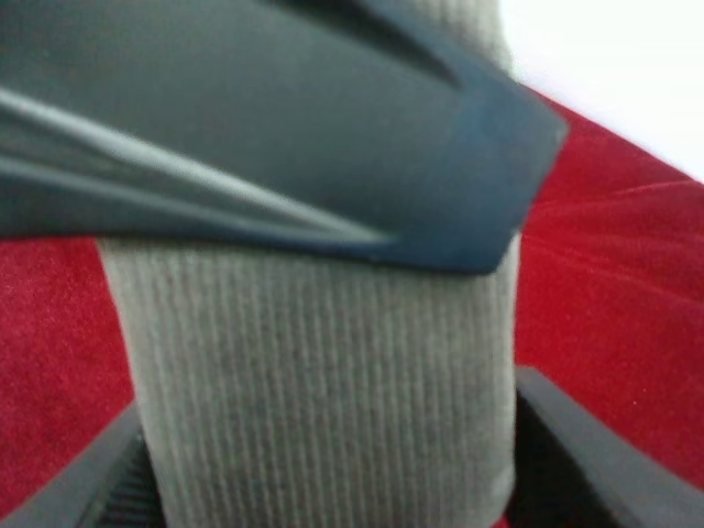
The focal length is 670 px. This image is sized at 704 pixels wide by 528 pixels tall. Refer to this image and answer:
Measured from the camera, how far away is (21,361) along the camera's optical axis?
0.348m

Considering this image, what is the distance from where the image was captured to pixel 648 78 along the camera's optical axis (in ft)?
1.526

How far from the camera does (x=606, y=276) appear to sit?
0.392 meters

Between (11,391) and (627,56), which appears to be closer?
(11,391)

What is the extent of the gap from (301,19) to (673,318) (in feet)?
1.198

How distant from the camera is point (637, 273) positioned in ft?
1.292

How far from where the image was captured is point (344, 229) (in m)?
0.061

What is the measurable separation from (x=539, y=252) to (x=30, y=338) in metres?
0.288

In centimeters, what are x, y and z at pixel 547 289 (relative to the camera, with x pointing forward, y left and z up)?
(38.7, -10.7, -0.6)

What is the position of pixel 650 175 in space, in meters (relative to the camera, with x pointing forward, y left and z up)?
(0.450, -0.193, 0.068)

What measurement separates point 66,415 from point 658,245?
340 millimetres

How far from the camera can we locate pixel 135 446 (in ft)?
0.284

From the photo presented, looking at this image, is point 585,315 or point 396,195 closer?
point 396,195

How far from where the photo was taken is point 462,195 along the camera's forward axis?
2.40 inches

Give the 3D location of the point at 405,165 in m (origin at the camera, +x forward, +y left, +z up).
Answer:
(0.059, -0.004, 0.010)

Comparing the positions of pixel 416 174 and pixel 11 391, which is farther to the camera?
pixel 11 391

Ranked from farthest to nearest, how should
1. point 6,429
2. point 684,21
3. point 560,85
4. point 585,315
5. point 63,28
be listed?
point 560,85
point 684,21
point 585,315
point 6,429
point 63,28

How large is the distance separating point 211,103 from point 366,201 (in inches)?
0.61

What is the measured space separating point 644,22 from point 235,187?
0.473m

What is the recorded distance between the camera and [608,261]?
0.400m

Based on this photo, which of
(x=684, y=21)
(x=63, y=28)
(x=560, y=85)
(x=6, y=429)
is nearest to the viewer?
(x=63, y=28)

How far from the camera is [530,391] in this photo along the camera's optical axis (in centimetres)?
9.7

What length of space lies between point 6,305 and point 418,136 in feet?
1.212
